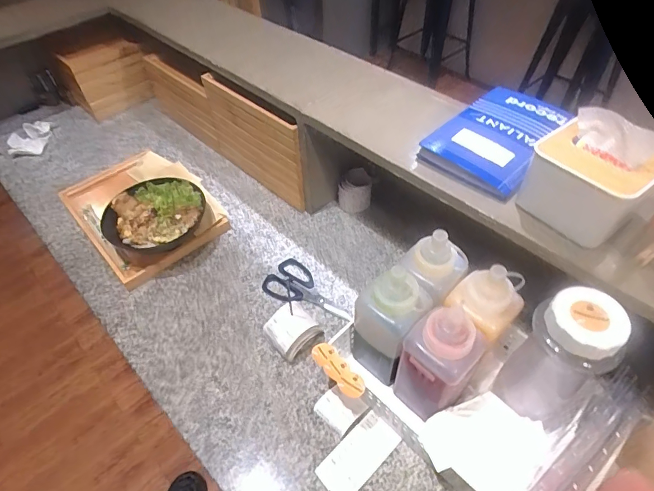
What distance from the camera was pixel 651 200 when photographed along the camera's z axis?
482 mm

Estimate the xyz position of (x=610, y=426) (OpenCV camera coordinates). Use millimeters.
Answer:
(301, 192, 450)

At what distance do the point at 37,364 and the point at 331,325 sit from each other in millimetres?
1320

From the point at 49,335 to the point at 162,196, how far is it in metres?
1.101

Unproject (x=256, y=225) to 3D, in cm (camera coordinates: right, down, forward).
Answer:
(-13.9, -3.9, 84.2)

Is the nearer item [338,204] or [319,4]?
[338,204]

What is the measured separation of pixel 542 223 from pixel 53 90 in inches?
45.67

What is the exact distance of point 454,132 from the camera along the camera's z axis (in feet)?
1.931

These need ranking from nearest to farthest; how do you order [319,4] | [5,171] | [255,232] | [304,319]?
[304,319] → [255,232] → [5,171] → [319,4]

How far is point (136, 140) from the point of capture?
1018mm

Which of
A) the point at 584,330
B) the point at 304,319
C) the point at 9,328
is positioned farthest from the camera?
the point at 9,328

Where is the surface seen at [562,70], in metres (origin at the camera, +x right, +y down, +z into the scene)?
(1.226, -0.914, 2.211)

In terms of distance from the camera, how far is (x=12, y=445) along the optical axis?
4.412 ft

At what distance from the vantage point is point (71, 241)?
818mm

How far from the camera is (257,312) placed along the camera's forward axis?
28.03 inches

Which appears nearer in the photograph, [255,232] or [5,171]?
[255,232]

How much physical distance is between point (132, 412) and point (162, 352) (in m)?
0.918

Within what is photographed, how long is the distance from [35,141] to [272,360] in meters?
0.815

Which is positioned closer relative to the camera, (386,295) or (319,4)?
(386,295)

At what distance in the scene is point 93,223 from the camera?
0.815m

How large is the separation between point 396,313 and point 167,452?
3.899ft

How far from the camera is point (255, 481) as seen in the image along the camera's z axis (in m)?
0.551

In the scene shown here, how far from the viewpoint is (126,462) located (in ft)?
4.318
